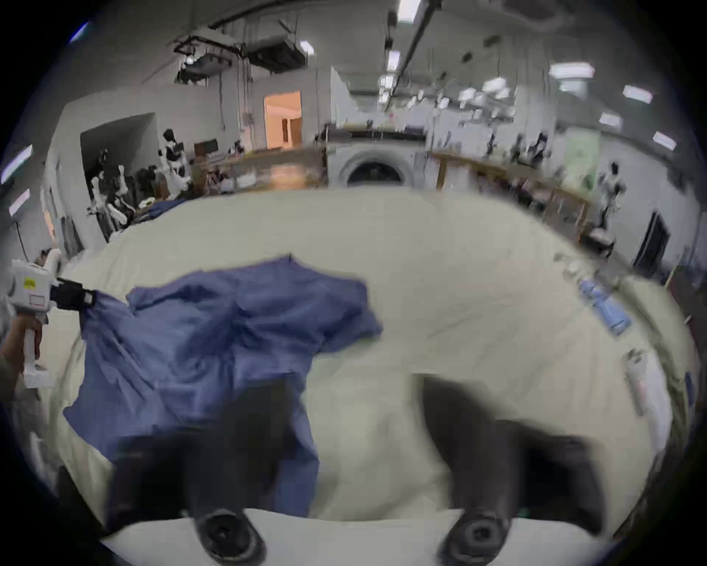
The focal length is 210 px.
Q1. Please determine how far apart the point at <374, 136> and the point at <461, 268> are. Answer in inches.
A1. 43.2 inches

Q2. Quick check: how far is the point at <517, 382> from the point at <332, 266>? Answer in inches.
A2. 9.5 inches

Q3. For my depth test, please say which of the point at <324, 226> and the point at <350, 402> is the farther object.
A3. The point at <324, 226>

